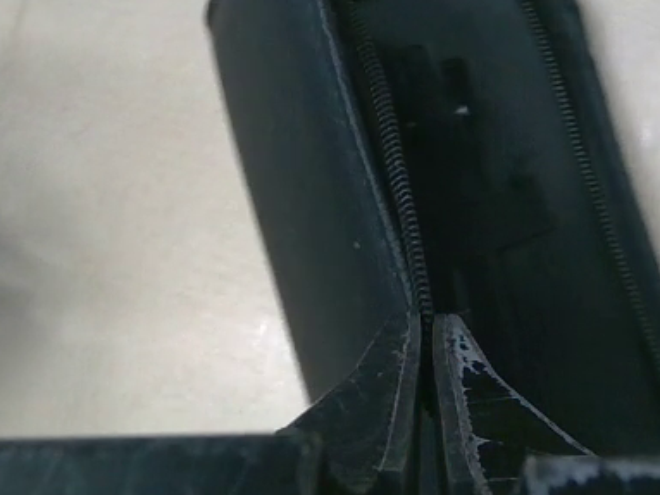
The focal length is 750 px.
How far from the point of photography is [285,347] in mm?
243

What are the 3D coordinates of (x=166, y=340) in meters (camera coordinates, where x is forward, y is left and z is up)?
(0.267, 0.054, -0.031)

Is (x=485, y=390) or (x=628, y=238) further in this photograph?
(x=628, y=238)

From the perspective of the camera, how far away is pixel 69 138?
0.930 feet

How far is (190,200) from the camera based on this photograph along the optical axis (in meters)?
0.258

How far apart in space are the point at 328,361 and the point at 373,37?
9.1cm

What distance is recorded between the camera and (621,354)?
185mm

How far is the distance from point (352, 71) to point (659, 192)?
91 millimetres

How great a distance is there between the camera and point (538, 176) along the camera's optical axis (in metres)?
0.192

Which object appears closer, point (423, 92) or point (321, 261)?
point (321, 261)

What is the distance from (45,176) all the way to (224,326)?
0.094 meters

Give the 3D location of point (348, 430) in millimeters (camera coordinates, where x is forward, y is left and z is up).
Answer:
(87, -2, -21)

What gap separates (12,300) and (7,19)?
0.347 ft

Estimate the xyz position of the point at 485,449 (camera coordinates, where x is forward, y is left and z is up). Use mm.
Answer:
(79, -16, -21)

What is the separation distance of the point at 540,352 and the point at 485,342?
0.015 m

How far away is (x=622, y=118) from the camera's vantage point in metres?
0.186

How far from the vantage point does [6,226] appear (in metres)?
0.302

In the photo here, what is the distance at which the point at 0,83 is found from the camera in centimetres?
29.9

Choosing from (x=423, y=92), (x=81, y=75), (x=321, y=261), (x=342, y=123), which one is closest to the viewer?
(x=342, y=123)

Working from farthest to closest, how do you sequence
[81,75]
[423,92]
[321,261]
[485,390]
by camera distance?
[81,75] → [423,92] → [321,261] → [485,390]

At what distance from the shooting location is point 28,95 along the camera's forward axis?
29.3 cm

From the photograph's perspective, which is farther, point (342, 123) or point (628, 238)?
point (628, 238)

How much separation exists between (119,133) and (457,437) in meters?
0.216
